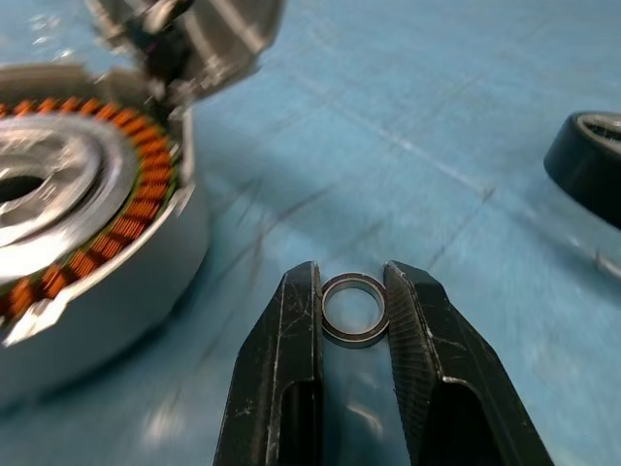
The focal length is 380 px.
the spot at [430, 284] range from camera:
0.082 meters.
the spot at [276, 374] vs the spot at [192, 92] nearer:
The spot at [276, 374].
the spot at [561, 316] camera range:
0.101 meters.
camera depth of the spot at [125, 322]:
0.085 meters.
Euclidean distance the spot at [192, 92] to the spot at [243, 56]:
0.023 meters.
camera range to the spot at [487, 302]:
0.103 meters.
